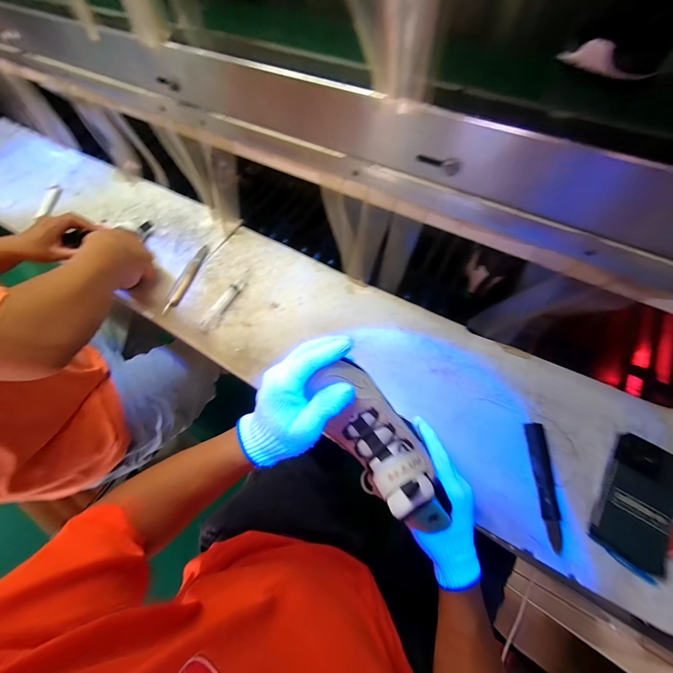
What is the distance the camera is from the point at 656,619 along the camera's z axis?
0.34m

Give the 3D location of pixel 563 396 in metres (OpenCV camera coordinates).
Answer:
(0.381, 0.102, 0.478)

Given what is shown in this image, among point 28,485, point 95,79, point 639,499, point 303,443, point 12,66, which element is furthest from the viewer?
point 12,66

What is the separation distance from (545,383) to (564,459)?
0.12 metres

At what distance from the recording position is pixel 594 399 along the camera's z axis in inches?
18.56

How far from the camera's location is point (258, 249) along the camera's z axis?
0.66 m

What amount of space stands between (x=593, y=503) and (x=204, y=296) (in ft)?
2.47

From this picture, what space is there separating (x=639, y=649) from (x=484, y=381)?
1.384 ft

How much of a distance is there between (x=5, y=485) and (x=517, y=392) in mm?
903

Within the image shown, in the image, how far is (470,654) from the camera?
0.33 meters

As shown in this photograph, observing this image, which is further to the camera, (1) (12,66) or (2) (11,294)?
(1) (12,66)

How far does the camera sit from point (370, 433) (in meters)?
0.32

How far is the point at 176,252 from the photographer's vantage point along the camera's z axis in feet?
2.27

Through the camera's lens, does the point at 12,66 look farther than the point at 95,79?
Yes

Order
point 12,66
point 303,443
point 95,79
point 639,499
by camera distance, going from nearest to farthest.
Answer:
point 303,443, point 639,499, point 95,79, point 12,66

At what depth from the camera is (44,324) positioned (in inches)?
13.05

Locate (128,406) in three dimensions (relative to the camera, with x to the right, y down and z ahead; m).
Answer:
(-0.477, 0.162, 0.654)

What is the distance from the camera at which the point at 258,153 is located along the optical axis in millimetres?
508

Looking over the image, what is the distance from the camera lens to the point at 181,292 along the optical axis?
0.61 metres

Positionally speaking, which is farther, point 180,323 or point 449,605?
point 180,323

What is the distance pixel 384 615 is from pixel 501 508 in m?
0.25

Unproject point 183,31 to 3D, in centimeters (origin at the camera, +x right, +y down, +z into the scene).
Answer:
(-23.1, -45.9, 42.9)

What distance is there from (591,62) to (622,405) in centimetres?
47.5
